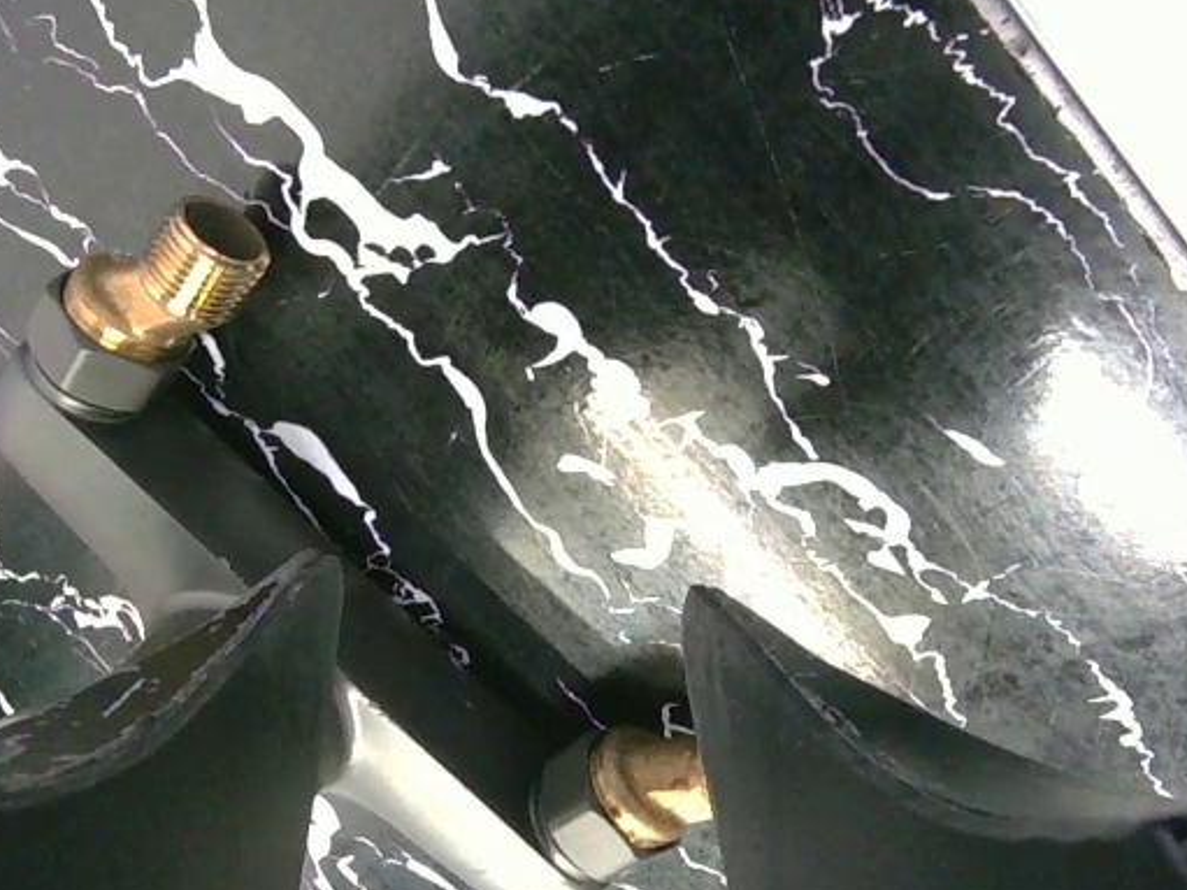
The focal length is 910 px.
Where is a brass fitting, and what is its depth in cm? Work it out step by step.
Location: (140, 307)
Opposite edges: (86, 333), (258, 231)
Apparent size = √((258 - 86)² + (333 - 231)²) = 200 px
True size ≈ 3.6 cm
Depth = focal length × true size / apparent size = 910 × 3.6 / 200 = 16.4 cm
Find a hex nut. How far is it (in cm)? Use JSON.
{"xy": [103, 386], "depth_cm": 17.1}
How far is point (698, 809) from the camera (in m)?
0.185
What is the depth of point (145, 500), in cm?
17.7
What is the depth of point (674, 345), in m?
0.161
